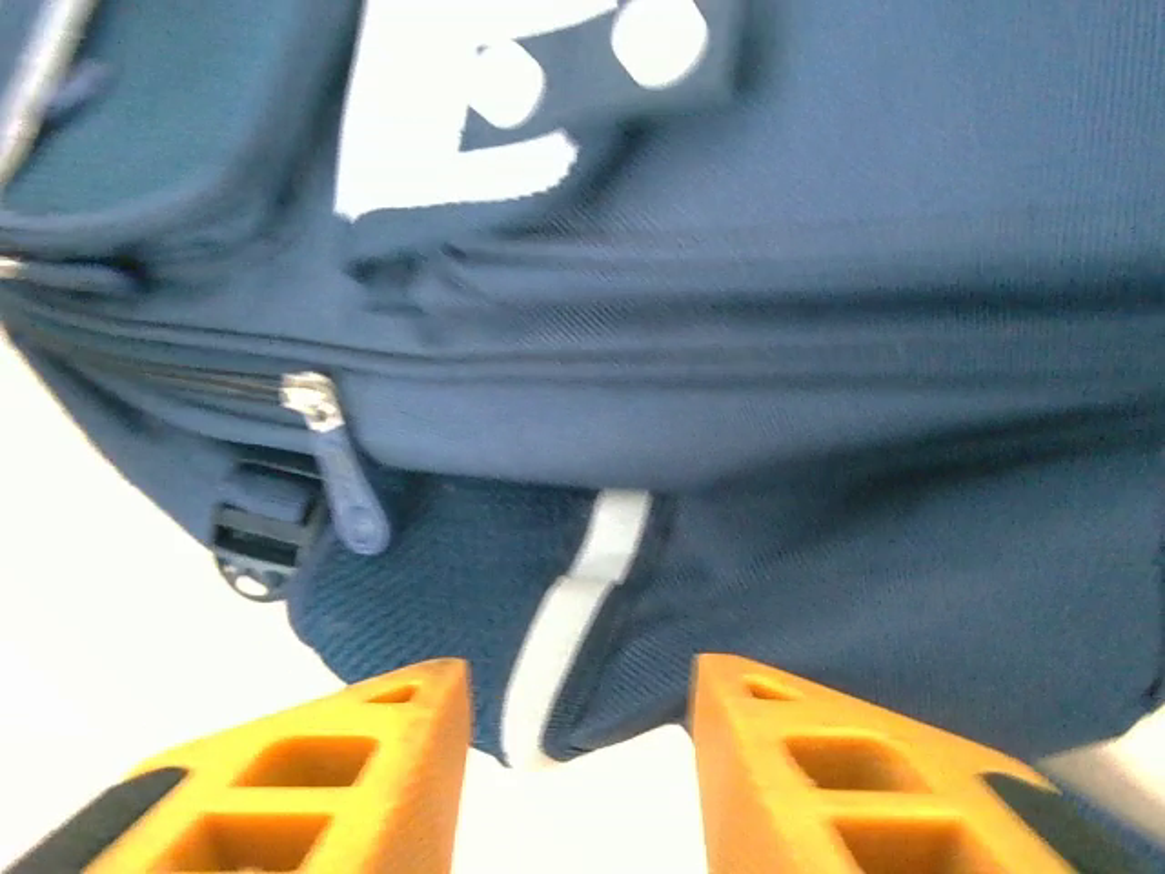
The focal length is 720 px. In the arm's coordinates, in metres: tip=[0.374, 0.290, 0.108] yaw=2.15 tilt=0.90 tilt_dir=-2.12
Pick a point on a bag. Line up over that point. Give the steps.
Bag: at (603, 603)
Spot straight below the gripper: (694, 684)
Gap right in the picture ≈ -0.017 m
Gap up in the picture ≈ 0.015 m
Picture right, in the arm's axes = (cos(yaw), sin(yaw)) = (cos(2.15), sin(2.15)) = (-0.547, 0.837)
Picture up, in the arm's axes = (-sin(yaw), cos(yaw)) = (-0.837, -0.547)
Move = gap right * picture right + gap up * picture up = -0.017 * (-0.547, 0.837) + 0.015 * (-0.837, -0.547) = (-0.003, -0.022) m
New position = tip + move = (0.374, 0.290) + (-0.003, -0.022) = (0.371, 0.268) m
Distance to move = sqrt((-0.003)^2 + (-0.022)^2) = 0.022 m
Lined up already (within 0.02 m)? 0.022 >= 0.02, so no
